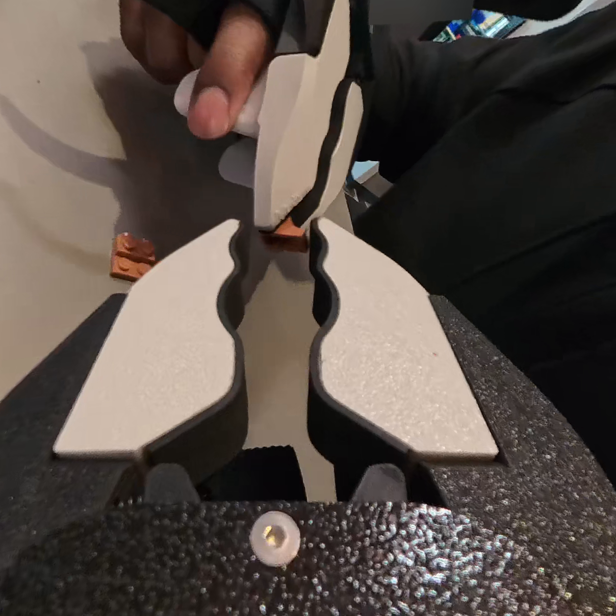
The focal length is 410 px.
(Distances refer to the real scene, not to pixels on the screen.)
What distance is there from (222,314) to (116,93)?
17.7cm

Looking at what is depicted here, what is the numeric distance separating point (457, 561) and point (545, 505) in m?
0.018

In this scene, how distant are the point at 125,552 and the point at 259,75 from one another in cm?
13.8

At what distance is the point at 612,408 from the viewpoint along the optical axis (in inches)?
8.91

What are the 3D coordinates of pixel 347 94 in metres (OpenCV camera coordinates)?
(0.016, -0.090, 0.160)

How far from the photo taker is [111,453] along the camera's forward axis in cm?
6.3

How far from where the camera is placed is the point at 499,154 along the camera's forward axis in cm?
31.3

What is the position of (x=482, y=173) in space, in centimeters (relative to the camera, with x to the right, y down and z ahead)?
(13.2, -10.7, 31.3)

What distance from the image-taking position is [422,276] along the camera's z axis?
12.40 inches

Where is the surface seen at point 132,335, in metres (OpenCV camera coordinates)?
(-0.036, 0.005, 0.082)

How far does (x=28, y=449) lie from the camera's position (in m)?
0.063

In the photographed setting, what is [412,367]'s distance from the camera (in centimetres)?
7.9

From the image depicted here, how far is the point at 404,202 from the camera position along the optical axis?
34.8 centimetres

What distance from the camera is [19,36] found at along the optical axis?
165 millimetres

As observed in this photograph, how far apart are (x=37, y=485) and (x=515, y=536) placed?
0.213ft

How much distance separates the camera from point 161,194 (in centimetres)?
19.4
